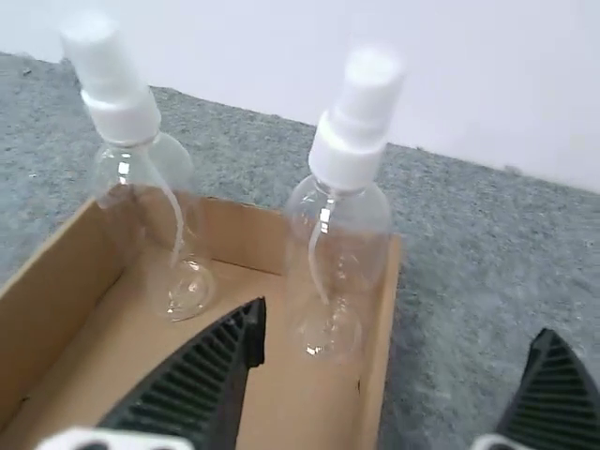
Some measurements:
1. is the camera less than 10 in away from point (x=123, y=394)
yes
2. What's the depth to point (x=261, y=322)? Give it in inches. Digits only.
4.5
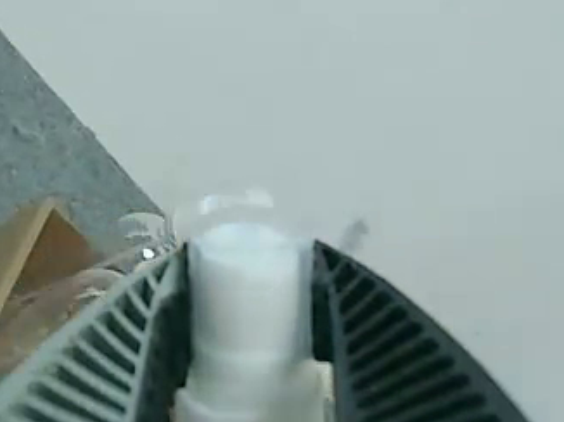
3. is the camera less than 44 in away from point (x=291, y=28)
yes
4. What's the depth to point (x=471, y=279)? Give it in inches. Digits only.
24.7
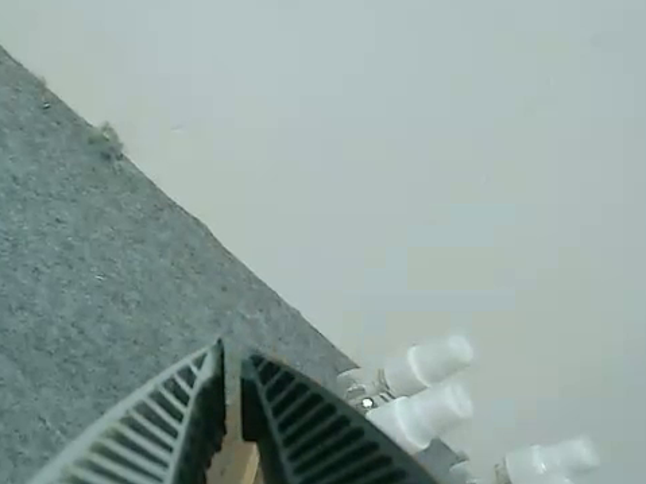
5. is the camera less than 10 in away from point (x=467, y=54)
no
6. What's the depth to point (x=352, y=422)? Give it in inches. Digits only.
4.1
